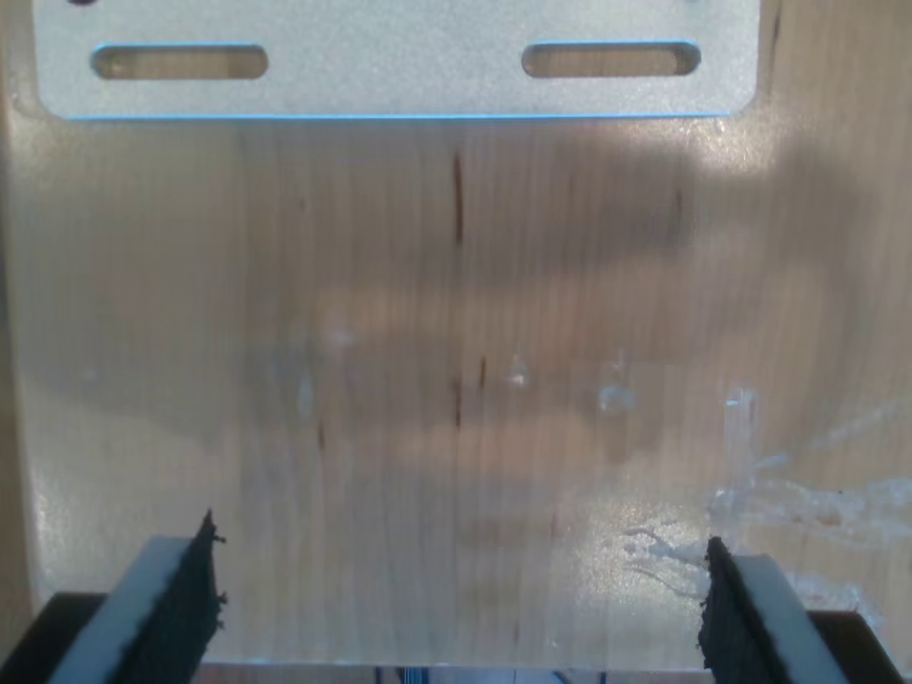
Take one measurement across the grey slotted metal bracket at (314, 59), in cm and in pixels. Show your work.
Physical size ≈ 12.2 cm
Endpoints: (34, 59), (757, 59)
Size in the image = 757 - 34 = 723 px
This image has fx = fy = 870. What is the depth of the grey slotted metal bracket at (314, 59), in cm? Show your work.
Depth = focal length · physical size / size in the image = 870 · 12.2 / 723 = 14.7 cm
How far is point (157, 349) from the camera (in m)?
0.161
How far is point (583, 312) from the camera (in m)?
0.158
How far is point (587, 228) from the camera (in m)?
0.154
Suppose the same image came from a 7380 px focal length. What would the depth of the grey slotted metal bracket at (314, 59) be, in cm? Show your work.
Depth = focal length · physical size / size in the image = 7380 · 12.2 / 723 = 124.5 cm
